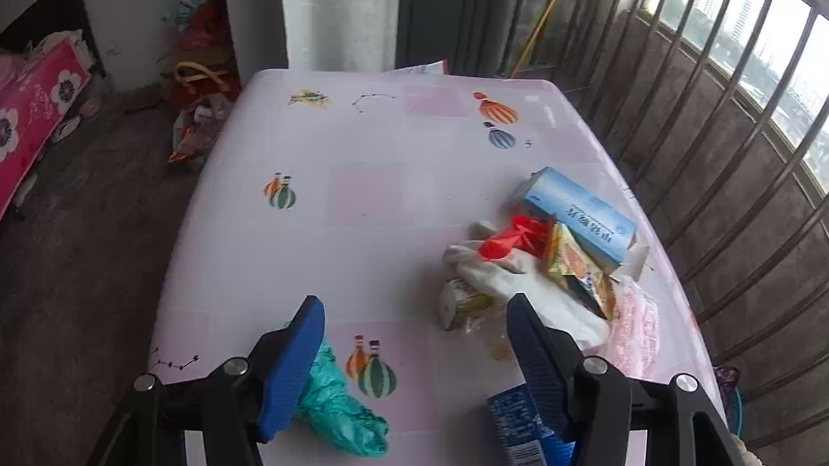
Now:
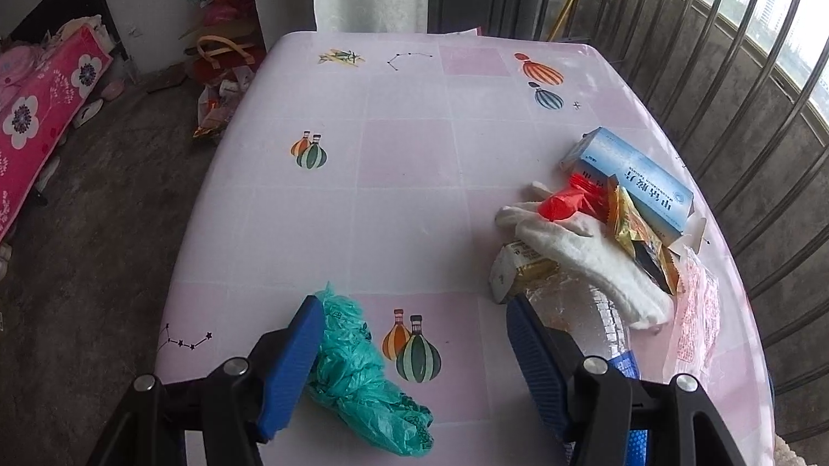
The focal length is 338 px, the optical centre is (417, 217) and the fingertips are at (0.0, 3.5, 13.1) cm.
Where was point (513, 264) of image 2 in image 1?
[454, 297]
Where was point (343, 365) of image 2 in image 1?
[312, 382]
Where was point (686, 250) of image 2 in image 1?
[624, 278]
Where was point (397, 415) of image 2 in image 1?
[358, 423]
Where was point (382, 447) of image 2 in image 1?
[345, 449]
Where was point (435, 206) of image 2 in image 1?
[392, 243]
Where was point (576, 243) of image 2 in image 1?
[508, 280]
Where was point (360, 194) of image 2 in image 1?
[325, 232]
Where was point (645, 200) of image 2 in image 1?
[586, 235]
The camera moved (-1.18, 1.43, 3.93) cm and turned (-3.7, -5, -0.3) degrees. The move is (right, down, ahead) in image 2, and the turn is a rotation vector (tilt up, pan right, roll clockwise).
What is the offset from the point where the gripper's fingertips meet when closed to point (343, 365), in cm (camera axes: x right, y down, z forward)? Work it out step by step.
Match in image 1: (312, 382)
Lens distortion: too large to triangulate
Depth by eye ≈ 16.5 cm
Right of the camera ≈ -3.9 cm
Down from the camera ≈ 7.9 cm
Offset = (right, down, depth) − fingertips = (-3.9, 7.9, 16.5) − (0.0, 3.5, 13.1) = (-3.9, 4.4, 3.4) cm
Would the fingertips close on that exact spot? no
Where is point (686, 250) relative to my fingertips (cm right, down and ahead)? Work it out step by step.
Match in image 1: (624, 278)
Lens distortion: too large to triangulate
Depth by eye ≈ 23.6 cm
Right of the camera ≈ 24.7 cm
Down from the camera ≈ 3.0 cm
Offset = (right, down, depth) − fingertips = (24.7, 3.0, 23.6) − (0.0, 3.5, 13.1) = (24.7, -0.5, 10.5) cm
Would the fingertips close on that exact spot? no
